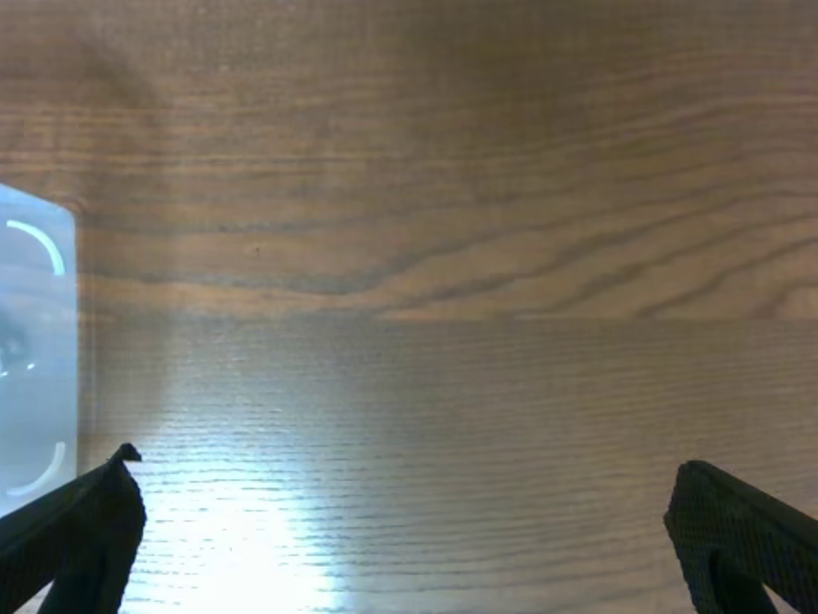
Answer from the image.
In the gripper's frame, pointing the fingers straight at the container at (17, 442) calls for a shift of 8.1 in left and 4.6 in down.
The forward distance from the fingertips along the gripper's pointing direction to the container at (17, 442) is 6.4 in.
